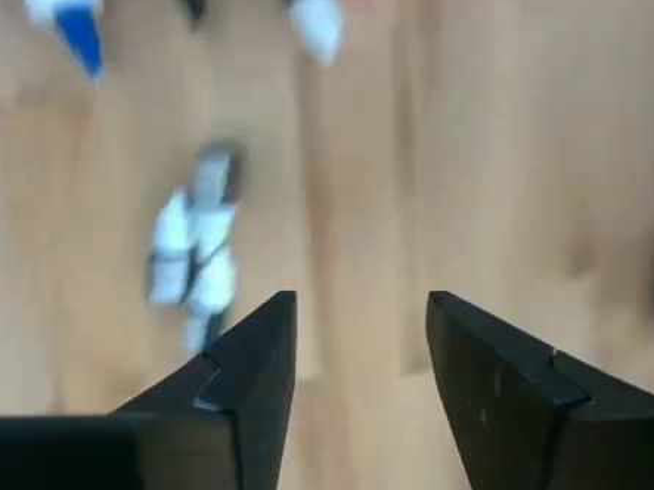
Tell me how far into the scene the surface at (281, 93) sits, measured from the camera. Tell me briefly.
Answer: The z-distance from the camera to the surface at (281, 93) is 20.1 cm.
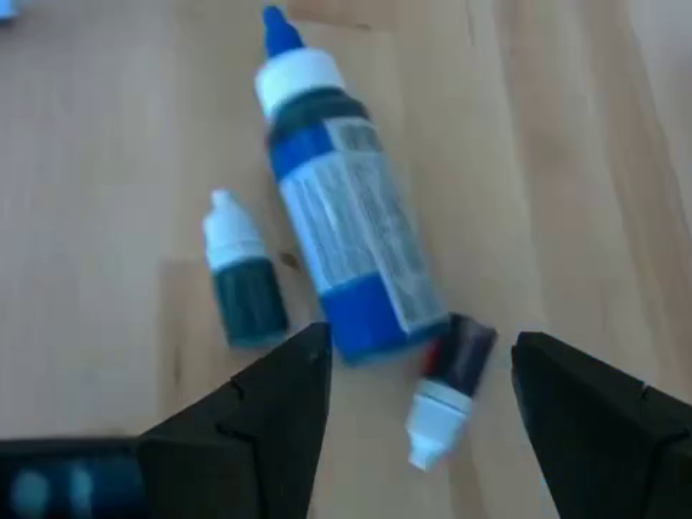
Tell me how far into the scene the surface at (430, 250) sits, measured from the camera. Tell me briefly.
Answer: The z-distance from the camera to the surface at (430, 250) is 16.7 cm.
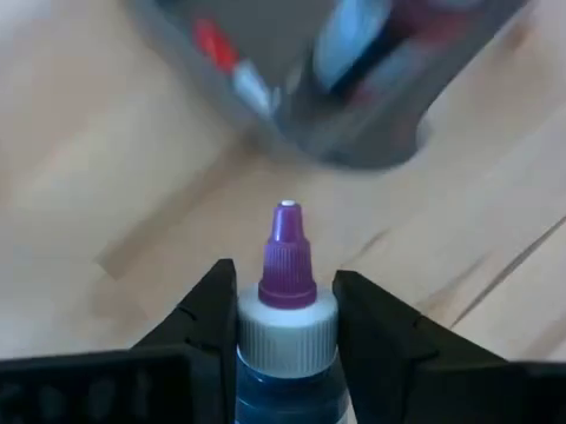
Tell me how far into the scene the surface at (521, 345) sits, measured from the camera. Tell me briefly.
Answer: The z-distance from the camera to the surface at (521, 345) is 18.6 cm.
